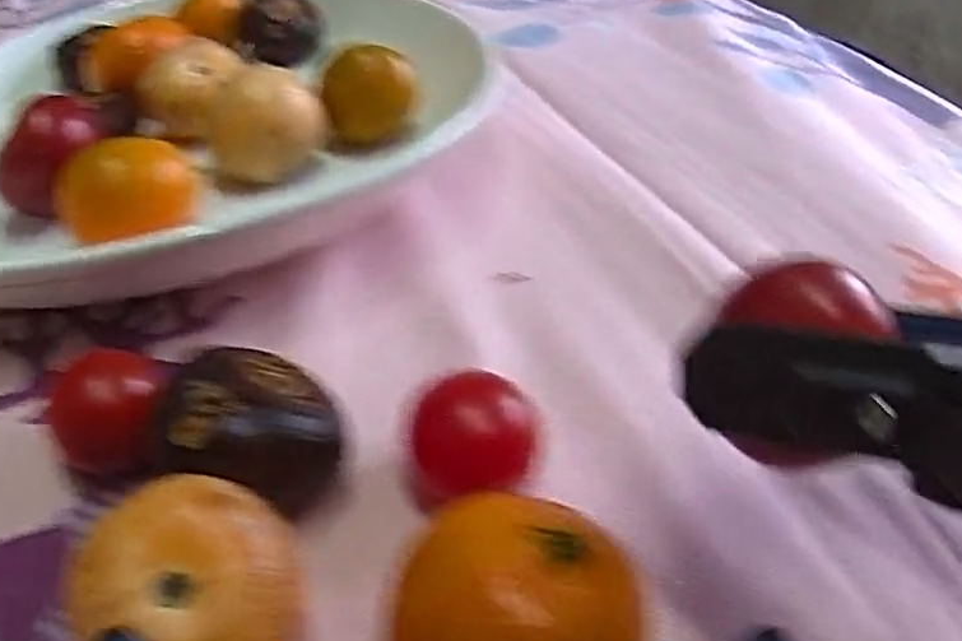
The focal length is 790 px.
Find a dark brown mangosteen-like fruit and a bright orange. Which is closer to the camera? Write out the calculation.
Dark brown mangosteen-like fruit: at (254, 422), depth ≈ 15.3 cm
Bright orange: at (514, 622), depth ≈ 11.4 cm
Compare the depths: 11.4 < 15.3
Answer: bright orange
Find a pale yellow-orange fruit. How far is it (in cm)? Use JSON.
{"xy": [189, 607], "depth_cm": 12.3}
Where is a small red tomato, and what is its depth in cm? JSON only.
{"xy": [103, 403], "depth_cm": 16.0}
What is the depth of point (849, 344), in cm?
10.5
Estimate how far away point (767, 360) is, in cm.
11.5
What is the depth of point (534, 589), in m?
0.12
